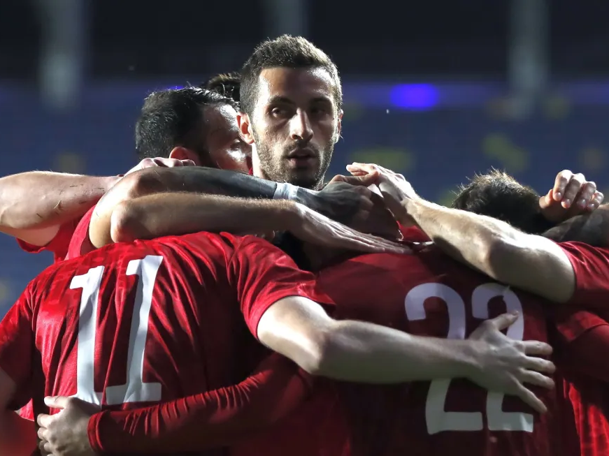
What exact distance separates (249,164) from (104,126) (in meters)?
21.1

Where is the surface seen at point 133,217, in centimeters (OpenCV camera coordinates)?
(-50, -3, 523)

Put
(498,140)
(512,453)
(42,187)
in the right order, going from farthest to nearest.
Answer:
(498,140) > (42,187) > (512,453)

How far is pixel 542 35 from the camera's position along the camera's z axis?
93.1 ft

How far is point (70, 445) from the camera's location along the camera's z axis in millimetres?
4683

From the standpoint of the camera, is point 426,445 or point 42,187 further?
point 42,187

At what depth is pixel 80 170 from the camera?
90.1ft

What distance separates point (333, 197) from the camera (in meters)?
5.74

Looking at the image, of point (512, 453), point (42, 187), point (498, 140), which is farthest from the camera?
point (498, 140)

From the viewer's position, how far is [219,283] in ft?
16.2

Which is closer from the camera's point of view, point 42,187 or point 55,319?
point 55,319

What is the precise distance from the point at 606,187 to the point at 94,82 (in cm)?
815

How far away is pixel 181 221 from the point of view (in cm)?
525

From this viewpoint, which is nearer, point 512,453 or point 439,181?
point 512,453

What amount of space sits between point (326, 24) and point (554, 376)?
24385mm

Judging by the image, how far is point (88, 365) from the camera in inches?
188

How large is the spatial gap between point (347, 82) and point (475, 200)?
2251 centimetres

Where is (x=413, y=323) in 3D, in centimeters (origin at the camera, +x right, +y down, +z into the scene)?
(29, 26, 483)

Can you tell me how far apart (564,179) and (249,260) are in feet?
4.46

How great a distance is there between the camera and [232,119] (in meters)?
7.38

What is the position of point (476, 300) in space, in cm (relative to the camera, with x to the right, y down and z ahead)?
(48, 20, 498)

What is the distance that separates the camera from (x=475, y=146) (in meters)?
27.8

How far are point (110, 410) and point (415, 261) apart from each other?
3.32 ft
